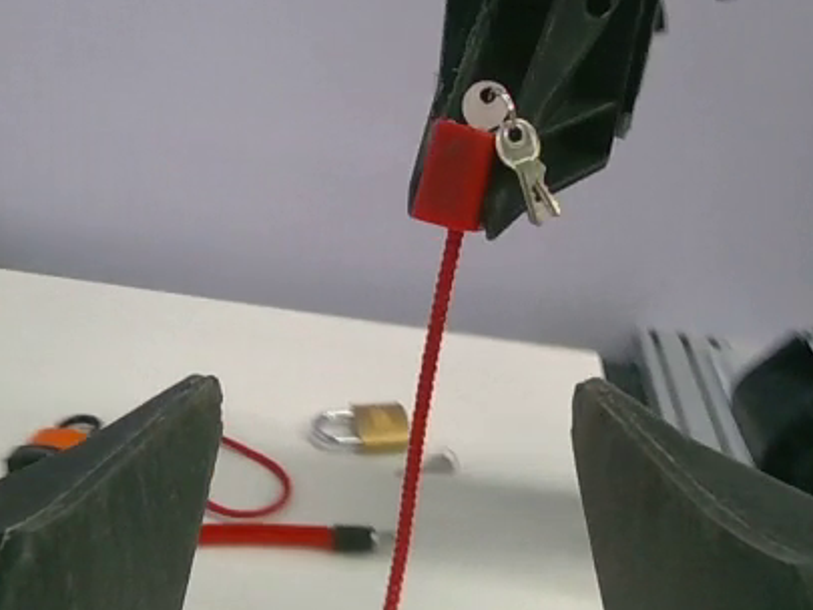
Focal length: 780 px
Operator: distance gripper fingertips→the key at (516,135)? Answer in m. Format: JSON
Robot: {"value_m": 0.117}
